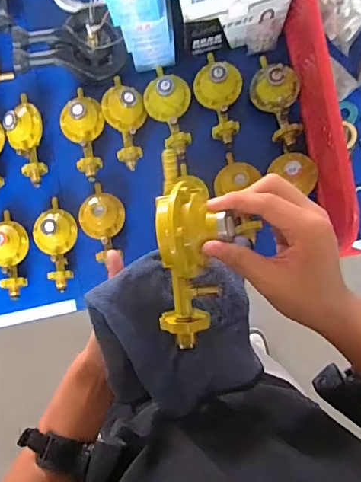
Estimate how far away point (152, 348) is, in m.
0.401
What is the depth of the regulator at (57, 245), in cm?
81.0
